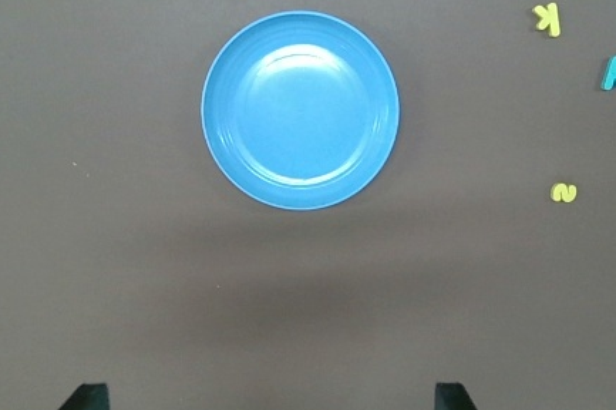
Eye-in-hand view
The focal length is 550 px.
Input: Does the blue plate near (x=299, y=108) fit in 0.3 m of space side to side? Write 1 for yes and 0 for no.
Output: 1
